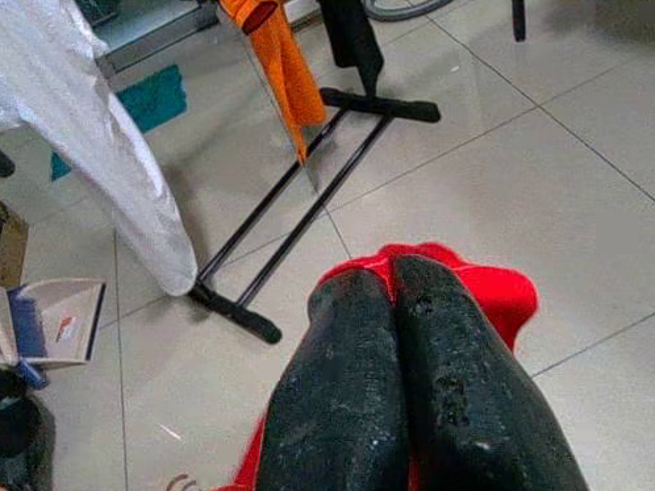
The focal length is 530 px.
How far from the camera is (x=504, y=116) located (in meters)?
1.098

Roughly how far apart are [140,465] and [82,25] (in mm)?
728

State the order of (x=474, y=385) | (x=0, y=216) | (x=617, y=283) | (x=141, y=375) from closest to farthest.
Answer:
(x=474, y=385) → (x=617, y=283) → (x=141, y=375) → (x=0, y=216)

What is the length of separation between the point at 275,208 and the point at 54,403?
1.961 feet

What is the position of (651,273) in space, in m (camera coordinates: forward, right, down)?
(0.794, 0.497, 0.042)

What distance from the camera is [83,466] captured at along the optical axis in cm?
98.0

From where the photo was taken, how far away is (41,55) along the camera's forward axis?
73.2 centimetres

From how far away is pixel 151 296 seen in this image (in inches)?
45.64

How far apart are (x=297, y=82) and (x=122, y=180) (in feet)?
1.226

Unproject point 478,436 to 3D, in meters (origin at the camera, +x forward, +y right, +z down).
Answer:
(0.056, 0.016, 0.020)

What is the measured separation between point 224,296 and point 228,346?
0.103 m

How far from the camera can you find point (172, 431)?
3.121ft

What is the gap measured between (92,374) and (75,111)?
0.568m

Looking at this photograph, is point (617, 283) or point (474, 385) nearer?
point (474, 385)

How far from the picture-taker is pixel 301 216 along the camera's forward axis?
3.715 feet

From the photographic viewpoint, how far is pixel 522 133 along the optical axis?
1047 millimetres

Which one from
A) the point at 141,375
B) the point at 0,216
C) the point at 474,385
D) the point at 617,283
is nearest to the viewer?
the point at 474,385

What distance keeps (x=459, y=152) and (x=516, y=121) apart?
0.133 metres

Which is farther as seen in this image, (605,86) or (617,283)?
(605,86)

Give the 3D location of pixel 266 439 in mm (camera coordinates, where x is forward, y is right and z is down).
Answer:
(62, -7, 22)

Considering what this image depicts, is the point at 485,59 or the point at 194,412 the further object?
the point at 485,59

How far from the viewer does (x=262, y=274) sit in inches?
42.29

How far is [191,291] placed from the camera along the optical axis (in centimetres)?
106.2
